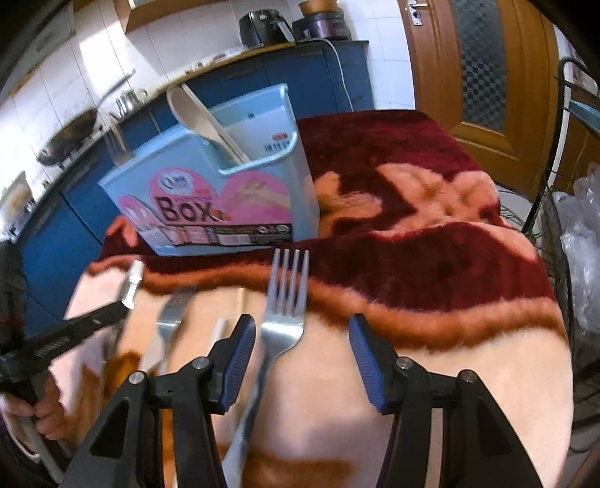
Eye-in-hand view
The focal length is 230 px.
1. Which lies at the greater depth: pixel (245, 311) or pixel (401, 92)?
Pixel (401, 92)
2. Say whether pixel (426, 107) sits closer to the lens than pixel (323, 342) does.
No
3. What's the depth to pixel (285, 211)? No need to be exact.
Roughly 6in
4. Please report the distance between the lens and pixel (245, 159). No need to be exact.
Roughly 7in
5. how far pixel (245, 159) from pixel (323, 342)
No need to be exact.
Roughly 6in
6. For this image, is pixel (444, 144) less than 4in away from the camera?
No
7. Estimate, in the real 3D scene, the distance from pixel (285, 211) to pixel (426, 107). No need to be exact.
Roughly 51in
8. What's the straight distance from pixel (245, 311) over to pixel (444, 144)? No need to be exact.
Roughly 11in
